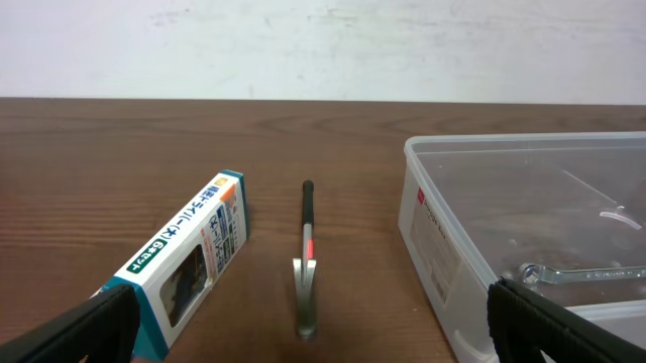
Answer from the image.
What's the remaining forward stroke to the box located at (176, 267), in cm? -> 10.0
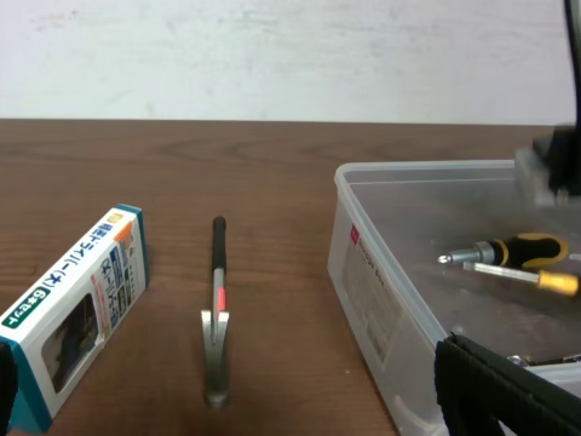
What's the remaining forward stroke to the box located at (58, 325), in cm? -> 9.7
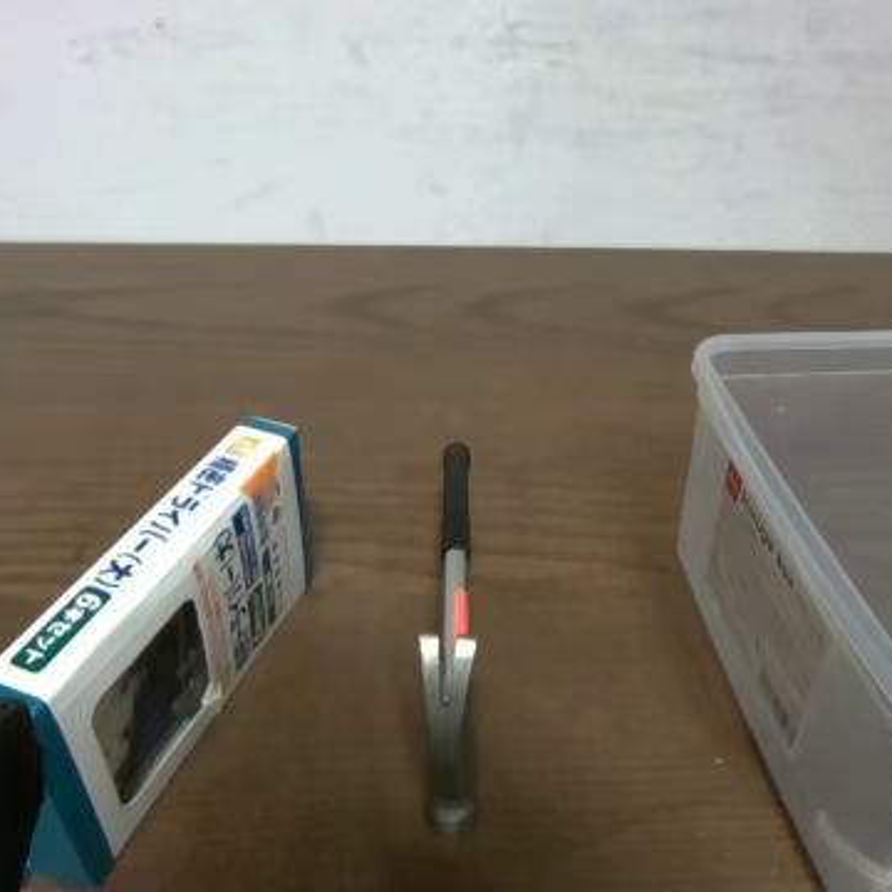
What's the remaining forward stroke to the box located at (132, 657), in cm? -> 10.0
